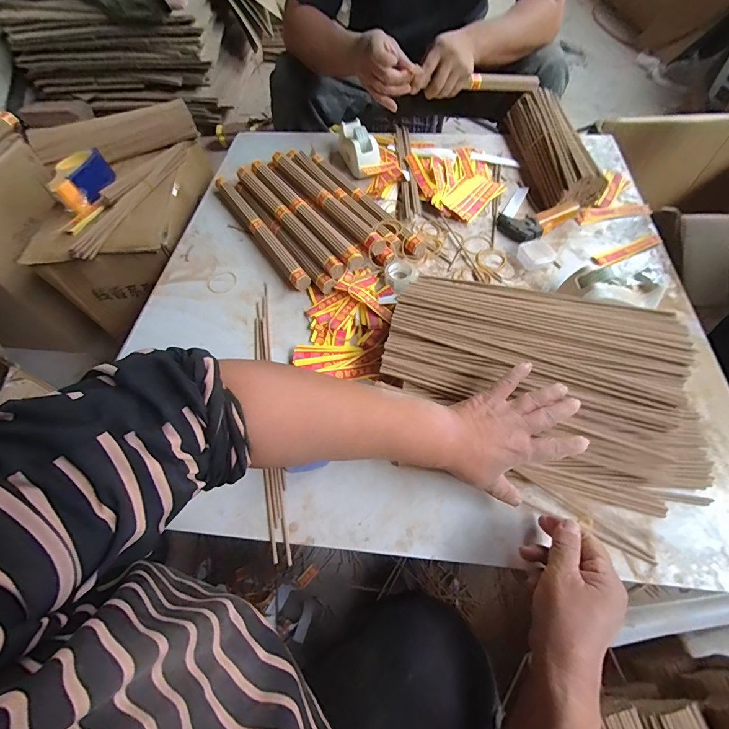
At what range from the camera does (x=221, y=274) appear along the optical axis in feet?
1.866

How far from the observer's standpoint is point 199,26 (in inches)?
51.72

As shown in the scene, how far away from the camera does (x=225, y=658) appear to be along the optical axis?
0.741 feet

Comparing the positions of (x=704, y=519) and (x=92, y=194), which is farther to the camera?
(x=92, y=194)

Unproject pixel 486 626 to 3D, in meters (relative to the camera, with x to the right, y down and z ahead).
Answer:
(0.228, 0.487, 0.667)

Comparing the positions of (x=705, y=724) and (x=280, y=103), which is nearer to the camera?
(x=705, y=724)

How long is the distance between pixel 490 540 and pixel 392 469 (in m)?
0.120

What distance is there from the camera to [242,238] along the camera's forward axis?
0.609 metres

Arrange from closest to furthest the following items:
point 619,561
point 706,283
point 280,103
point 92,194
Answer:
point 619,561 < point 706,283 < point 92,194 < point 280,103

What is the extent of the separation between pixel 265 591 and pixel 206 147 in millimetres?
1637

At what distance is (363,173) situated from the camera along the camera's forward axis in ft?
2.164

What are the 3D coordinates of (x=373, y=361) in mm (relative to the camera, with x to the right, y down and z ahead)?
(12, -4, 466)

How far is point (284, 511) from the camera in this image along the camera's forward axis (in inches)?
15.15

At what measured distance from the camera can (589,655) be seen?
25.5 centimetres

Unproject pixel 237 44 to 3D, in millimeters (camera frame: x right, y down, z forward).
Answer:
(-553, -1386, 1555)

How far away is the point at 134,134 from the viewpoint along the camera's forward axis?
30.12 inches

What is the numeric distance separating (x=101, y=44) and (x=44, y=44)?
205 mm

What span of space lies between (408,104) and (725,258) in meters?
1.025

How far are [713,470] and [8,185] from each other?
52.08 inches

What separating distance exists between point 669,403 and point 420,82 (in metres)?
0.670

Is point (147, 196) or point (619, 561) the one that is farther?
point (147, 196)

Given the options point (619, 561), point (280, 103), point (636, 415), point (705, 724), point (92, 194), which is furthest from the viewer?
point (280, 103)

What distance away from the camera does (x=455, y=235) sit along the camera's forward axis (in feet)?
1.939
